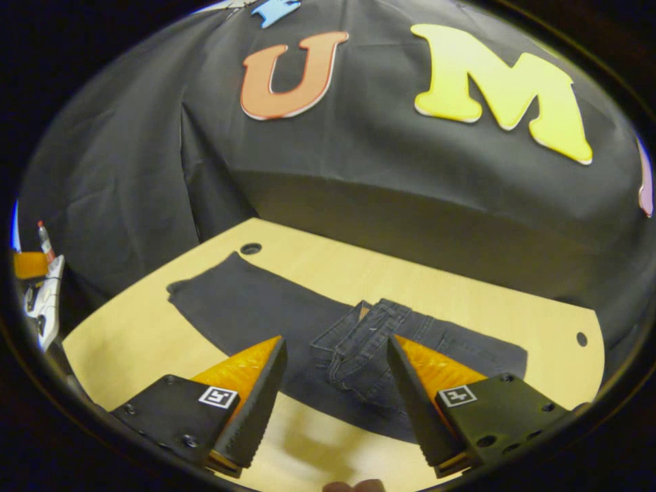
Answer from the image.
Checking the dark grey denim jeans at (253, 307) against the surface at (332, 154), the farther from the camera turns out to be the surface at (332, 154).
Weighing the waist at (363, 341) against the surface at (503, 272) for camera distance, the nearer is the waist at (363, 341).
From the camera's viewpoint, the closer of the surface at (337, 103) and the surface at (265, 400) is the surface at (265, 400).
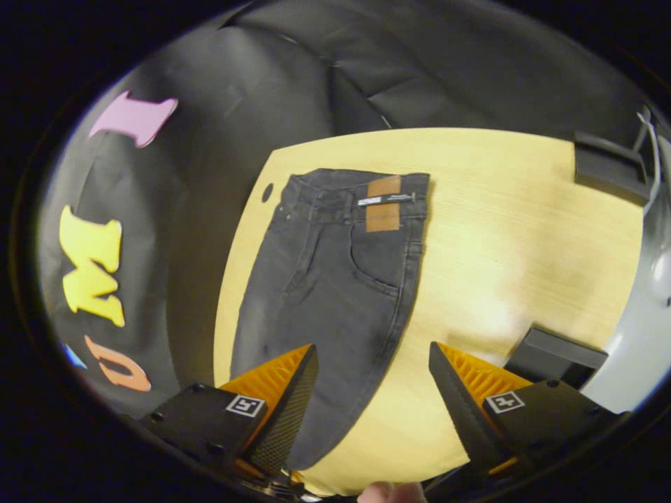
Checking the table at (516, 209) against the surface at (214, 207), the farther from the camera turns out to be the surface at (214, 207).
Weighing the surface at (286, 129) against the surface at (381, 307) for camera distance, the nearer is the surface at (381, 307).
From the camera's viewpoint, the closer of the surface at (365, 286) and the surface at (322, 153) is the surface at (365, 286).
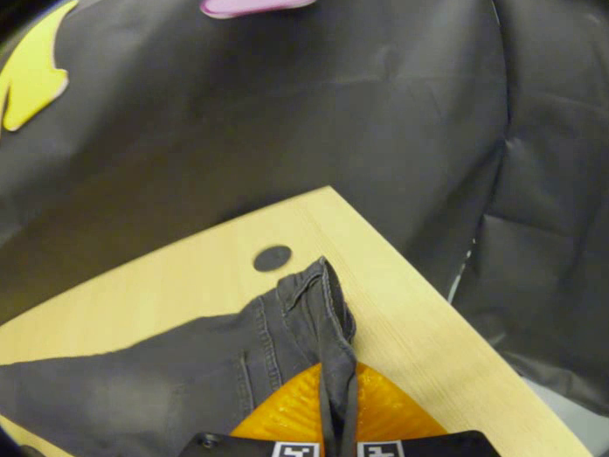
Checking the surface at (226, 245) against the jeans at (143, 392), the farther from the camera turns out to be the surface at (226, 245).
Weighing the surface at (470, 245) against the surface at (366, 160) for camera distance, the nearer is the surface at (366, 160).
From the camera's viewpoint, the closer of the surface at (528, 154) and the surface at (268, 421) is the surface at (268, 421).
